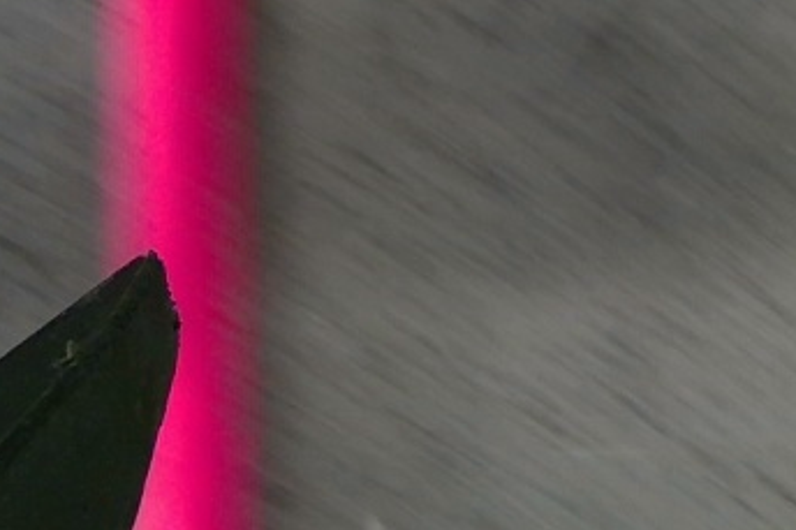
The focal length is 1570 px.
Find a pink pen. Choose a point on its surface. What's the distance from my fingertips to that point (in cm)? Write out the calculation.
Where the fingertips would meet: at (616, 409), depth ~ 10.0 cm
Pink pen: at (181, 195), depth ~ 24.5 cm
Forward = object depth - fingertip depth = 24.5 - 10.0 = 14.5 cm
Right of the fingertips ~ -5.7 cm
Down from the fingertips ~ -0.1 cm
Total distance = sqrt(forward**2 + right**2 + down**2) = sqrt(14.5**2 + (-5.7)**2 + (-0.1)**2) = 15.6 cm
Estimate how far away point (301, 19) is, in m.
0.253
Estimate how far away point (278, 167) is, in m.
0.247
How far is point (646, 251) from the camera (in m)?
0.245
